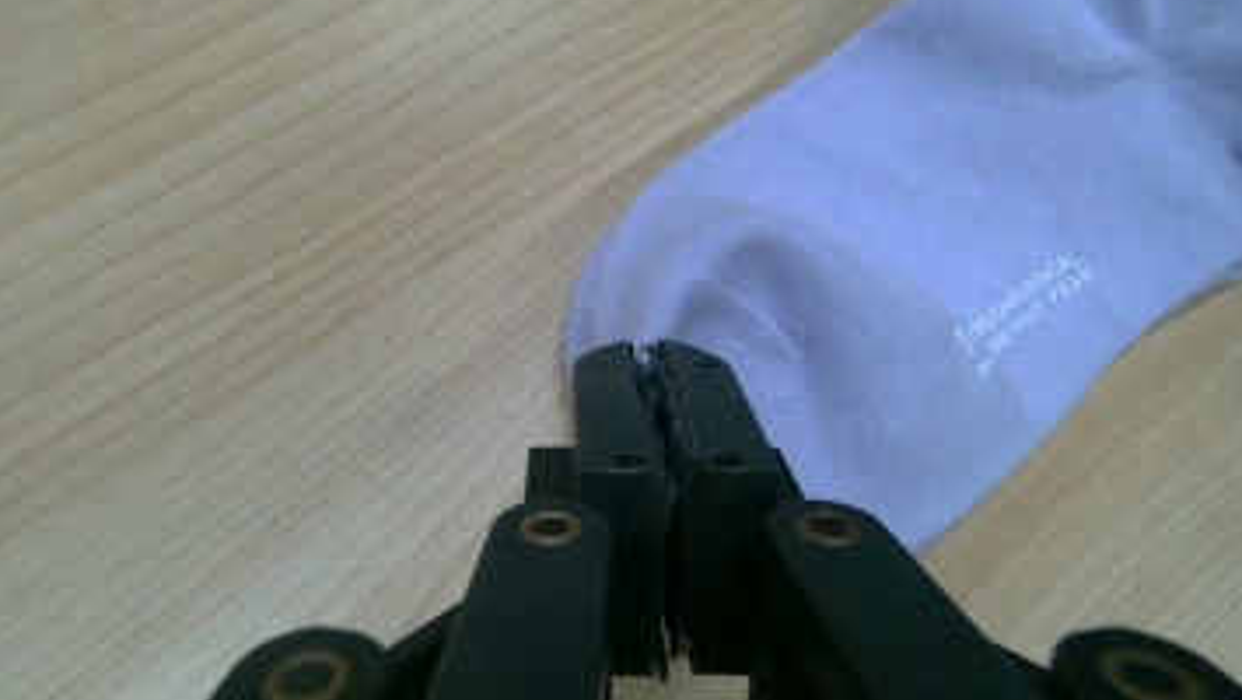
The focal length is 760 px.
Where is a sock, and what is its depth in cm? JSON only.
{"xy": [935, 232], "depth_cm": 14.3}
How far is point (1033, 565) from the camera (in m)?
0.135
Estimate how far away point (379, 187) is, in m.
0.155
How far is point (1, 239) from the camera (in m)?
0.145
